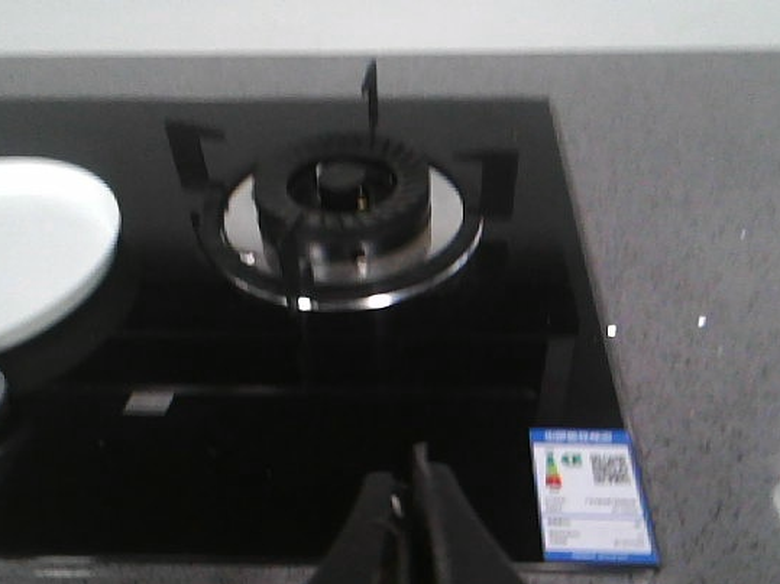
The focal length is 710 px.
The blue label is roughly 4.7cm across.
